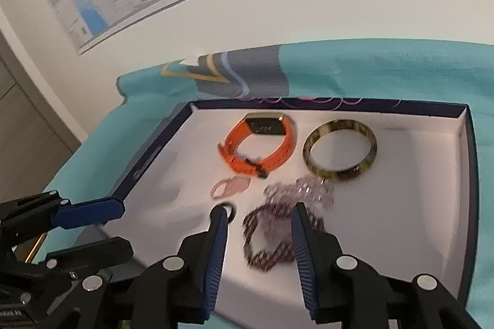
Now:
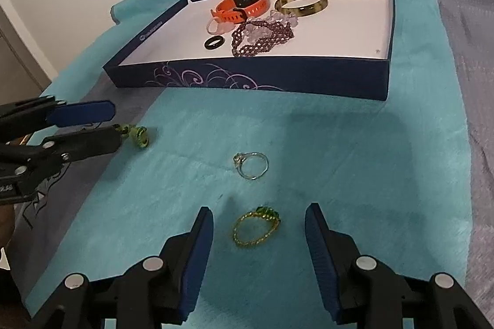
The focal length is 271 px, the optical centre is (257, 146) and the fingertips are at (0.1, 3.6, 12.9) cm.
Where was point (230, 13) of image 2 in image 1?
[241, 165]
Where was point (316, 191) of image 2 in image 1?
out of view
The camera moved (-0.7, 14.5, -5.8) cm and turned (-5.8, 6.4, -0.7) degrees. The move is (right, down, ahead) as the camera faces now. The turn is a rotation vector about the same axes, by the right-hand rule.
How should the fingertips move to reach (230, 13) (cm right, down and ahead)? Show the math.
In image 1: (241, 165)
Lens distortion: too large to triangulate
Depth ≈ 28.2 cm
Right of the camera ≈ -3.2 cm
Down from the camera ≈ -15.3 cm
Offset = (right, down, depth) − fingertips = (-3.2, -15.3, 28.2) − (0.1, 3.6, 12.9) = (-3.3, -18.9, 15.3) cm
Between the fingers? no
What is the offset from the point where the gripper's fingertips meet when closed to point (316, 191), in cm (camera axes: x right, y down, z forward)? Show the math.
In image 1: out of view, so can't triangulate
Depth ≈ 13.6 cm
Right of the camera = (x − centre x) × depth ÷ focal length = (316 − 257) × 13.6 ÷ 271 = 3.0 cm
Down from the camera = (y − centre y) × depth ÷ focal length = (191 − 146) × 13.6 ÷ 271 = 2.3 cm
Offset = (right, down, depth) − fingertips = (3.0, 2.3, 13.6) − (0.1, 3.6, 12.9) = (2.9, -1.3, 0.7) cm
Between the fingers? maybe
